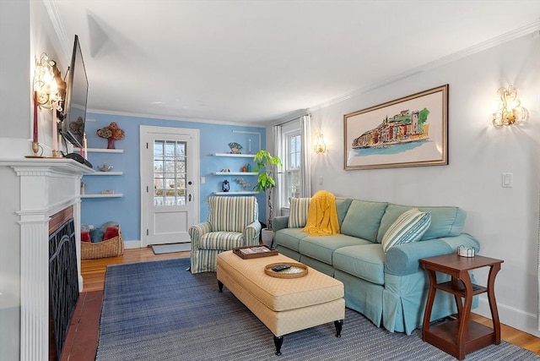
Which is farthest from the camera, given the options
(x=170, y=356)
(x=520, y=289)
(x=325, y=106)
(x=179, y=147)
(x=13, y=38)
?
(x=179, y=147)

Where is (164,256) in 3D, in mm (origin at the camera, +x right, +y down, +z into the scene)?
(-1605, 1151, 4777)

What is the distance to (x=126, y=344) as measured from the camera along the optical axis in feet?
7.37

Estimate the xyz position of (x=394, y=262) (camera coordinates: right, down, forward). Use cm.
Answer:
(94, 62, 238)

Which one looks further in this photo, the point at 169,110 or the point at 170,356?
the point at 169,110

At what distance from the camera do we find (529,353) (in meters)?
2.13

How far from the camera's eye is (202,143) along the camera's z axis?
6.01 meters

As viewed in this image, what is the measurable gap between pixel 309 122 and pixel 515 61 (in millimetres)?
2878

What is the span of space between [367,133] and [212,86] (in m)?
2.03

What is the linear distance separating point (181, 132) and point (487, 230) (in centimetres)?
486

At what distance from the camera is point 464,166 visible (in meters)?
2.89

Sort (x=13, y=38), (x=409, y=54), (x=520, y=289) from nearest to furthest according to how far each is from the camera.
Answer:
(x=13, y=38)
(x=520, y=289)
(x=409, y=54)

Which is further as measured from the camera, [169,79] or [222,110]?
[222,110]

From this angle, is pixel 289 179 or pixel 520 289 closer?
pixel 520 289

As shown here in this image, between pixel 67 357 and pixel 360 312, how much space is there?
221 centimetres

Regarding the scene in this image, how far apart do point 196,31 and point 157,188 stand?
3.71 m

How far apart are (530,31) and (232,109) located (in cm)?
379

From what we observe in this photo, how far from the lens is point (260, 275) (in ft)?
8.14

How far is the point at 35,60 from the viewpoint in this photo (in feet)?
5.91

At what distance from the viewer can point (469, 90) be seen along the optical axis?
2.85 meters

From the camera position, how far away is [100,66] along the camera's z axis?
3209 mm

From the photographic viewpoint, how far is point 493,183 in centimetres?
267

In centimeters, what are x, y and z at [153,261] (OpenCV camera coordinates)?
(-164, 114, 445)
